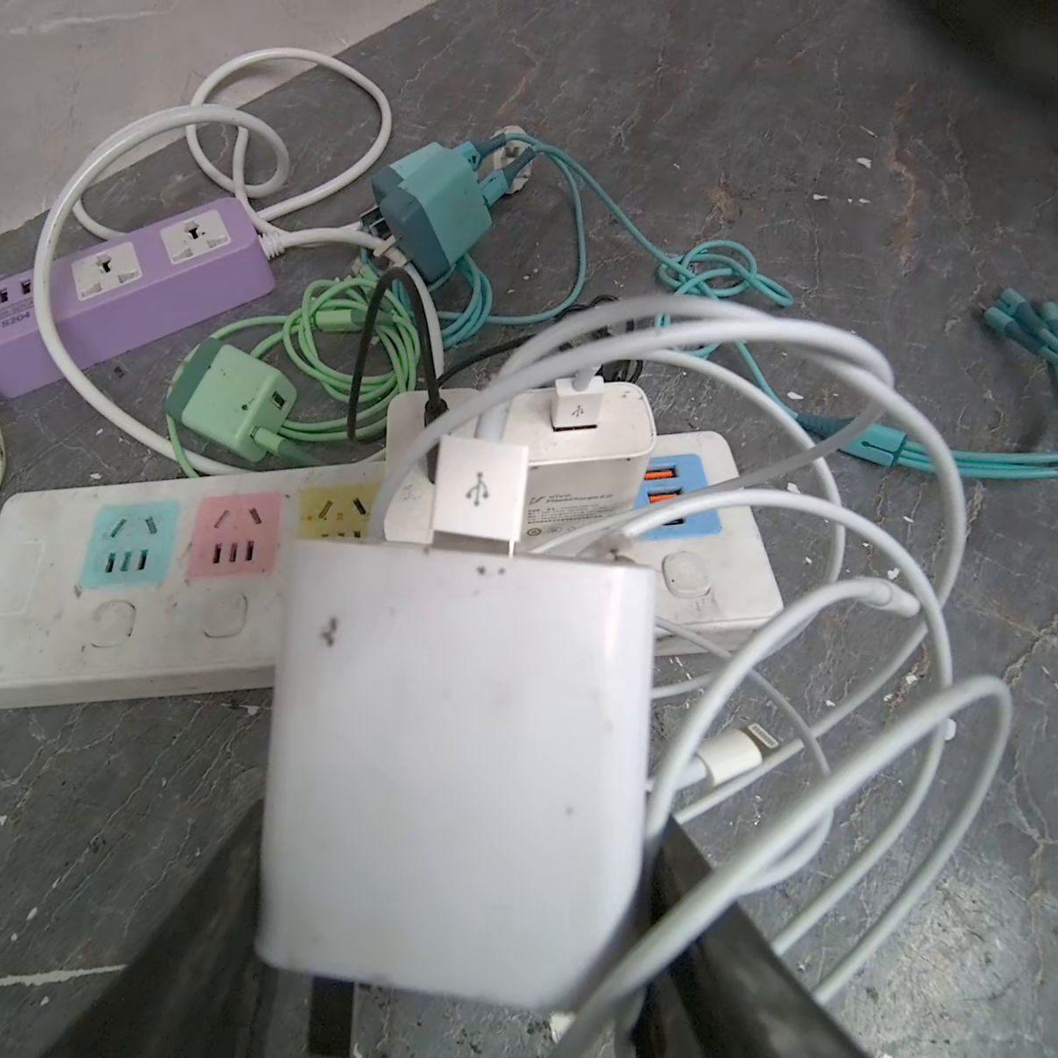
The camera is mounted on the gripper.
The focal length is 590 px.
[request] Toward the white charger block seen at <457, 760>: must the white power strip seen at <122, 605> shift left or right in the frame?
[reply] right
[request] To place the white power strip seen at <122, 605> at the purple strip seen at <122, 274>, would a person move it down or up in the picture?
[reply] up
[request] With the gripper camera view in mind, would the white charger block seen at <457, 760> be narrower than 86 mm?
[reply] yes
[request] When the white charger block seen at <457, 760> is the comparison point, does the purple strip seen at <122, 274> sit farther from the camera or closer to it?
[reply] farther
